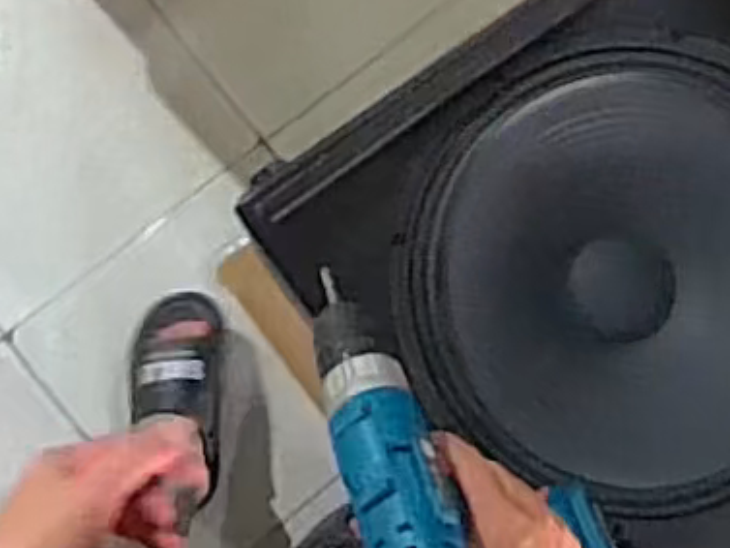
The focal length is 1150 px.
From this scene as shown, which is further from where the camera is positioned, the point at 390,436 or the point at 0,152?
the point at 0,152

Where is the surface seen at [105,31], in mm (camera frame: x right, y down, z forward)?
(-326, -308, 1502)

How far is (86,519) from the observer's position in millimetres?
591

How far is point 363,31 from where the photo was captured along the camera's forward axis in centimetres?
148.7

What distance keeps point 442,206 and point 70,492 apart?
1.643ft

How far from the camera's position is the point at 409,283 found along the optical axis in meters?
1.005

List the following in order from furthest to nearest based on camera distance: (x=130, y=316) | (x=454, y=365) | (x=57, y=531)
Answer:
1. (x=130, y=316)
2. (x=454, y=365)
3. (x=57, y=531)

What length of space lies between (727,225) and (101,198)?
2.627 feet

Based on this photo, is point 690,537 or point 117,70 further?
point 117,70

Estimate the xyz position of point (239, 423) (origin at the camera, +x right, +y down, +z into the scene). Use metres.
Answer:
(-0.157, 0.189, 1.492)

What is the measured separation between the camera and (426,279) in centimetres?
100.7

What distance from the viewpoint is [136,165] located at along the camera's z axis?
1.488m

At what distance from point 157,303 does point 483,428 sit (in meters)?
0.608

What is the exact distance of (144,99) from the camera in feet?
4.914

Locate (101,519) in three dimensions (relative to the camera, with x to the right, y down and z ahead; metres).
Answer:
(-0.129, 0.122, 0.594)

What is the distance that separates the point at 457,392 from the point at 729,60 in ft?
1.319

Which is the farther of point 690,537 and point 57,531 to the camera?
point 690,537

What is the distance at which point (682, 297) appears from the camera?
42.30 inches

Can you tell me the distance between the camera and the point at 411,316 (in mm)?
1003

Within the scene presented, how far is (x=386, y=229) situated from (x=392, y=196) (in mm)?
29

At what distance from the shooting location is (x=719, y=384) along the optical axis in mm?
1050

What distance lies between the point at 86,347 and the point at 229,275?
0.631 feet

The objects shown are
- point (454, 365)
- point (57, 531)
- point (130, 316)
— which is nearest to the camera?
point (57, 531)
